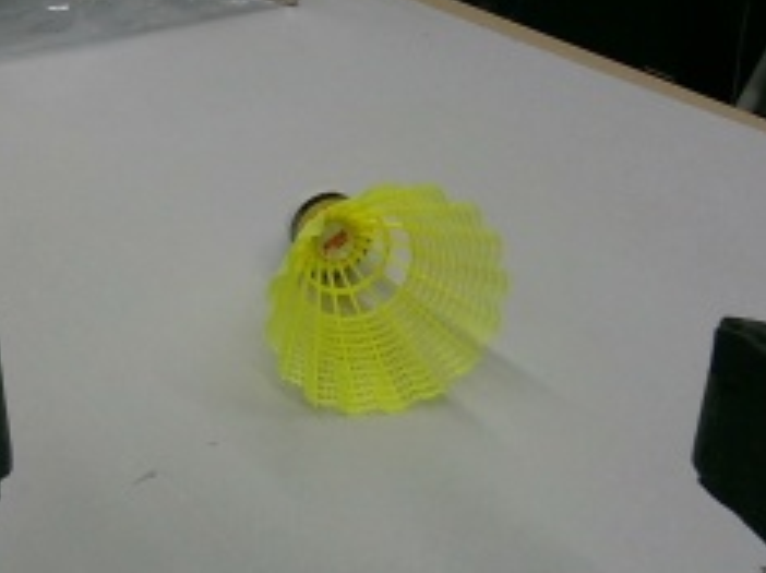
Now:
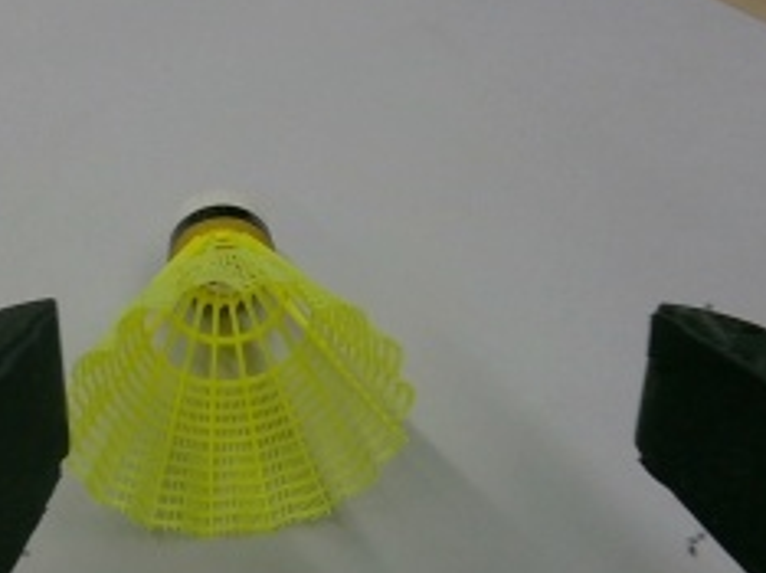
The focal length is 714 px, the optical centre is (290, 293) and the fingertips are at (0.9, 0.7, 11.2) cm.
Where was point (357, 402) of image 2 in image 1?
[458, 316]
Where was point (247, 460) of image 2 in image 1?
[374, 366]
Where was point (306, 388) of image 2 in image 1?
[413, 312]
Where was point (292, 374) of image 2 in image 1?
[399, 305]
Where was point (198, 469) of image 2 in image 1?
[340, 372]
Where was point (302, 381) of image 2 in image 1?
[409, 308]
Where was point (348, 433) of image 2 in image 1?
[456, 336]
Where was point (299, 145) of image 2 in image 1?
[372, 163]
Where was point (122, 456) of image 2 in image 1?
[292, 352]
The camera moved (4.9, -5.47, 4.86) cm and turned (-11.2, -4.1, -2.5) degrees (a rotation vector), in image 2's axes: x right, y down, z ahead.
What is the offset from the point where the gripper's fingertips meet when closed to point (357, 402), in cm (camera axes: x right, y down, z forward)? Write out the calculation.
Same point in image 1: (458, 316)
Lens distortion: small
Without the rotation = (458, 316) rotated by (11.2, 4.1, 2.5) degrees = (517, 183)
Disparity in y = 183 - 402 = -219 px
Pixels from centre = 183 - 293 = -110 px
Depth = (focal length * move down - pixels from centre * move ahead) / disparity = (714 * (-5.47) - (-110) * 4.86) / (-219) = (-3905.58 - (-534.6)) / (-219) = -3370.98 / (-219) = 15.4 cm
Right of the camera = (x - centre x) * depth / focal length = (357 - 290) * 15.4 / 714 = 1.4 cm
Down from the camera = (y - centre y) * depth / focal length = (402 - 293) * 15.4 / 714 = 2.4 cm
From the fingertips = (right, down, depth) - fingertips = (1.4, 2.4, 15.4) - (0.9, 0.7, 11.2) = (0.5, 1.7, 4.2) cm
Would the fingertips close on that exact spot? no
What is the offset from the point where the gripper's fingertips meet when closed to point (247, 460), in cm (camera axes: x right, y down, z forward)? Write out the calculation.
Same point in image 1: (374, 366)
Lens distortion: small
Without the rotation = (374, 366) rotated by (11.2, 4.1, 2.5) degrees = (426, 231)
Disparity in y = 231 - 460 = -229 px
Pixels from centre = 231 - 293 = -62 px
Depth = (focal length * move down - pixels from centre * move ahead) / disparity = (714 * (-5.47) - (-62) * 4.86) / (-229) = (-3905.58 - (-301.32)) / (-229) = -3604.26 / (-229) = 15.7 cm
Right of the camera = (x - centre x) * depth / focal length = (247 - 290) * 15.7 / 714 = -0.9 cm
Down from the camera = (y - centre y) * depth / focal length = (460 - 293) * 15.7 / 714 = 3.7 cm
From the fingertips = (right, down, depth) - fingertips = (-0.9, 3.7, 15.7) - (0.9, 0.7, 11.2) = (-1.8, 3.0, 4.5) cm
Would the fingertips close on that exact spot? no
